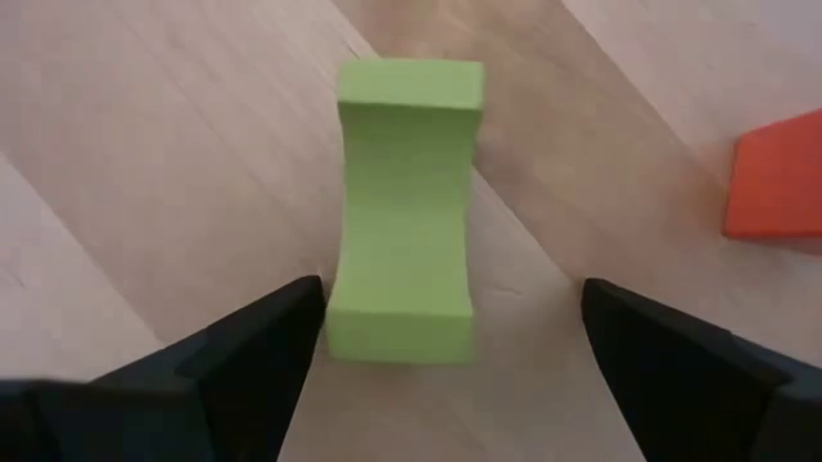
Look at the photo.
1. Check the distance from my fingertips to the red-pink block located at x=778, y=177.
8.4 centimetres
